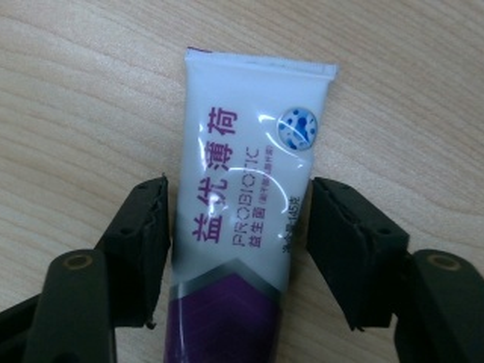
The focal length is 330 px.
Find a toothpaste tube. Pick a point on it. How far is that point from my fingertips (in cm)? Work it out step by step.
Where the fingertips would meet: at (238, 200), depth ≈ 11.2 cm
Toothpaste tube: at (254, 94), depth ≈ 9.6 cm
Ahead = object depth - fingertip depth = 9.6 - 11.2 = -1.6 cm
Right of the fingertips ≈ 0.3 cm
Down from the fingertips ≈ -3.2 cm
Straight-line distance = √(ahead² + right² + down²) = √((-1.6)² + 0.3² + (-3.2)²) = 3.6 cm
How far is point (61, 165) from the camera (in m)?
0.114
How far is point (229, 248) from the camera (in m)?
0.095
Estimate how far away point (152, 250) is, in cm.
7.5
